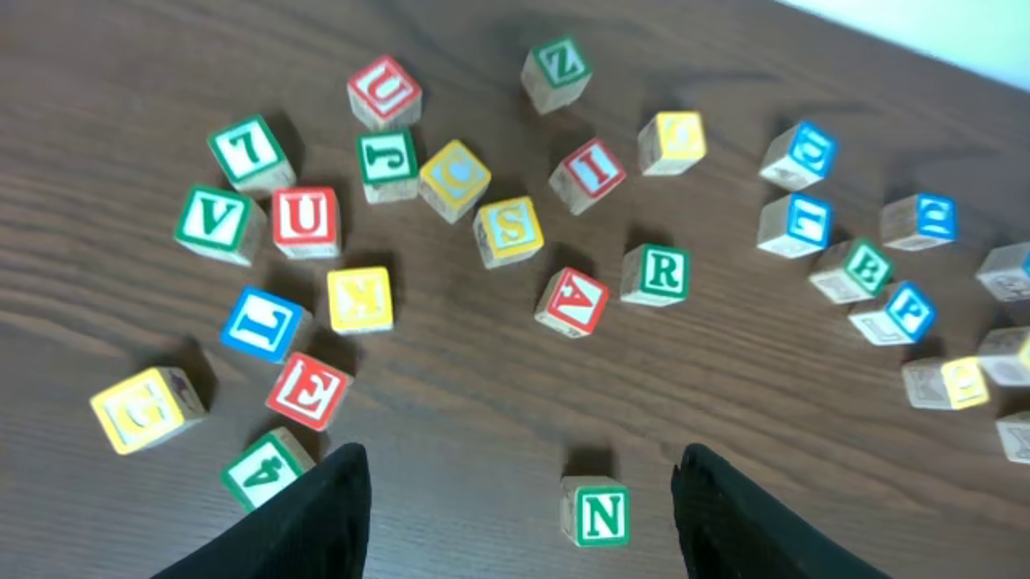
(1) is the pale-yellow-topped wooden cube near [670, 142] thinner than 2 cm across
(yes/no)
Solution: No
